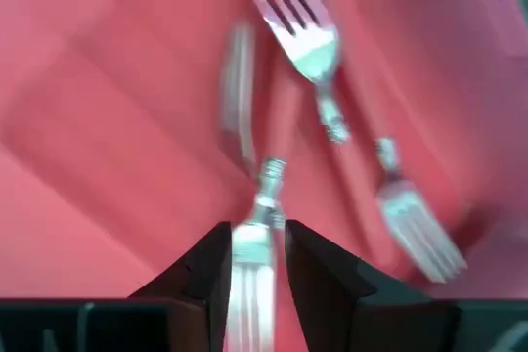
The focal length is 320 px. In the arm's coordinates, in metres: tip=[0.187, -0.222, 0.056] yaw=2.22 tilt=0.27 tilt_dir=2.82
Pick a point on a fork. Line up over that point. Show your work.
Fork: at (297, 19)
Where the gripper would land: (223, 188)
Error right in the image: about 0.031 m
Error up in the image: about 0.082 m
Image right, in the arm's axes = (cos(yaw), sin(yaw)) = (cos(2.22), sin(2.22)) = (-0.605, 0.797)
Image up, in the arm's axes = (-sin(yaw), cos(yaw)) = (-0.797, -0.605)
Move = error right * image right + error up * image up = 0.031 * (-0.605, 0.797) + 0.082 * (-0.797, -0.605) = (-0.084, -0.025) m
Target = tip + move = (0.187, -0.222) + (-0.084, -0.025) = (0.103, -0.247) m
Distance to move = sqrt((-0.084)^2 + (-0.025)^2) = 0.088 m
Lined up before the move (within 0.02 m)? 0.088 >= 0.02, so no
